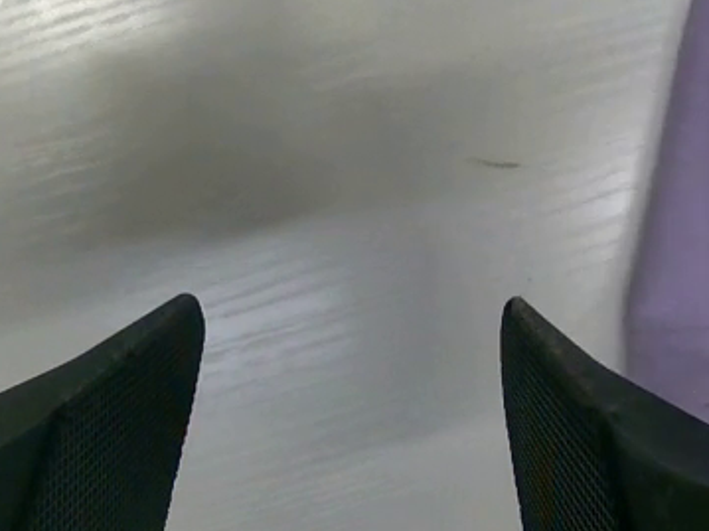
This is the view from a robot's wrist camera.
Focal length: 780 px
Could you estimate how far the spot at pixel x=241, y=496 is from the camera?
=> approximately 20.7 cm
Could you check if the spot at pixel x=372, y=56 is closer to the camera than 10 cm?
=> no
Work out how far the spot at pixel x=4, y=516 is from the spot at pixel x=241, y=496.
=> approximately 13.6 cm
